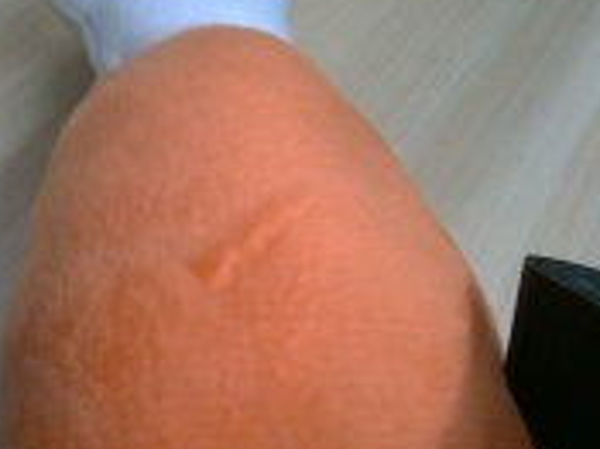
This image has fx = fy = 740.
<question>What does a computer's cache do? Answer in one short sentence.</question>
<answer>It keeps often-used data close at hand so it can be fetched faster.</answer>
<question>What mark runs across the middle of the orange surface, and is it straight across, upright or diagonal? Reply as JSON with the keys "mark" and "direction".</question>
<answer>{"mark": "crease", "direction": "diagonal"}</answer>
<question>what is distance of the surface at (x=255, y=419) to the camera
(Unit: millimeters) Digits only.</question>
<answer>81</answer>
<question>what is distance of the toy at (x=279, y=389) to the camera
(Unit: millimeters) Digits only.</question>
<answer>83</answer>
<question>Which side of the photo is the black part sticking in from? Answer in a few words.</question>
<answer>The right side</answer>
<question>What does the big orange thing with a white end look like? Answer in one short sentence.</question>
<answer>It looks like a plush drumstick.</answer>
